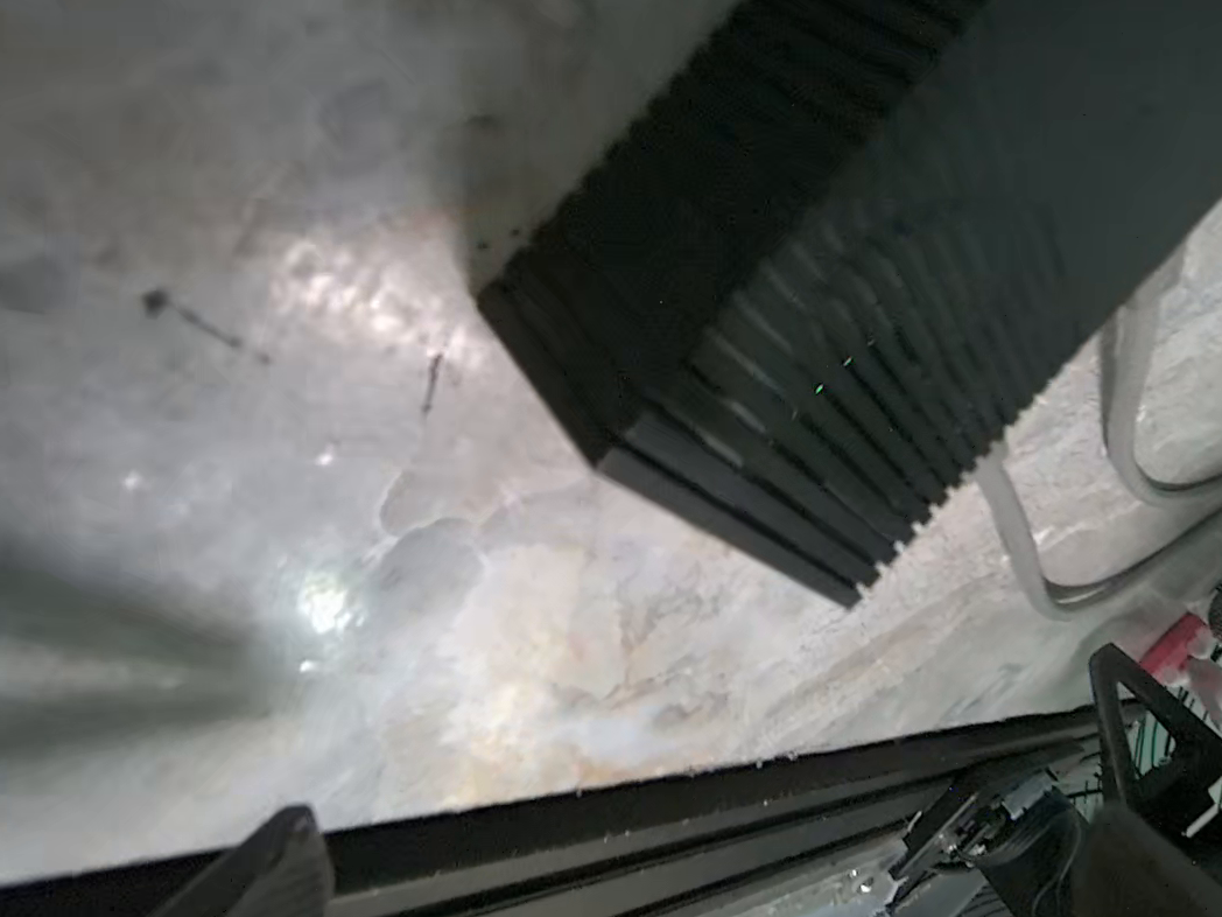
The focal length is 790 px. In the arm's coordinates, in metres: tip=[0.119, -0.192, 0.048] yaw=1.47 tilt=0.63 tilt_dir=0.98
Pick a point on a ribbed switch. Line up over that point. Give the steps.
Ribbed switch: at (809, 219)
Spot straight below the gripper: (540, 577)
Offset right in the image ~ 0.021 m
Offset up in the image ~ 0.066 m
Image right, in the arm's axes = (cos(yaw), sin(yaw)) = (cos(1.47), sin(1.47)) = (0.101, 0.995)
Image up, in the arm's axes = (-sin(yaw), cos(yaw)) = (-0.995, 0.101)
Move = offset right * image right + offset up * image up = 0.021 * (0.101, 0.995) + 0.066 * (-0.995, 0.101) = (-0.064, 0.028) m
Goal = tip + move = (0.119, -0.192) + (-0.064, 0.028) = (0.055, -0.164) m
Distance to move = sqrt((-0.064)**2 + 0.028**2) = 0.070 m
Lined up before moving (within 0.02 m)? 0.070 >= 0.02, so no
